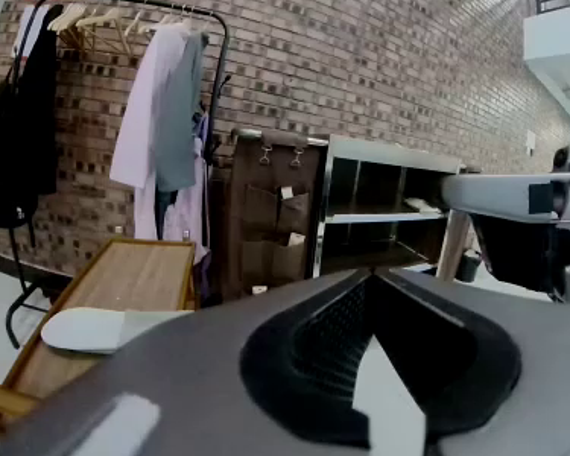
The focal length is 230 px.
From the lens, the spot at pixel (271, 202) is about 77.8 cm away.
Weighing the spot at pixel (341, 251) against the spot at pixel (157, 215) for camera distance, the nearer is the spot at pixel (157, 215).
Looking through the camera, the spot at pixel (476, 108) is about 133.1 cm away.
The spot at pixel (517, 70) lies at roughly 122.1 cm from the camera.
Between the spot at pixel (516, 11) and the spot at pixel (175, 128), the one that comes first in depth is the spot at pixel (175, 128).
